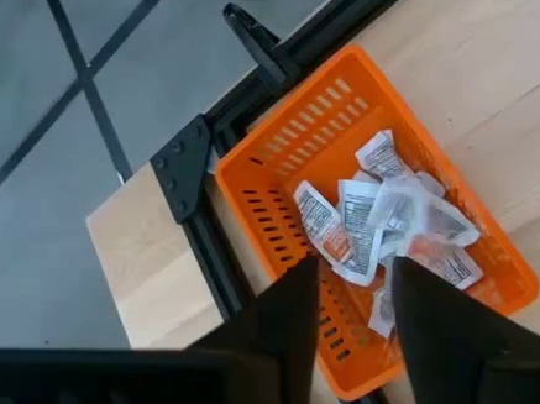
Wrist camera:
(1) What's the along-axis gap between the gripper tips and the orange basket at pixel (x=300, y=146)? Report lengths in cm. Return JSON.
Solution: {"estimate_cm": 16.0}
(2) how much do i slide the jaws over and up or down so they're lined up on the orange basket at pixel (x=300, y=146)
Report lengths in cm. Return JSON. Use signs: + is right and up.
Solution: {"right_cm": -2.3, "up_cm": 0.4}
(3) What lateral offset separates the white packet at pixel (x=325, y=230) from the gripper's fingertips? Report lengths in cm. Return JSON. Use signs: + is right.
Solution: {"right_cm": -0.7}
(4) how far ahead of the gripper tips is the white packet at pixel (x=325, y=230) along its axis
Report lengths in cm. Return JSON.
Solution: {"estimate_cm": 13.9}
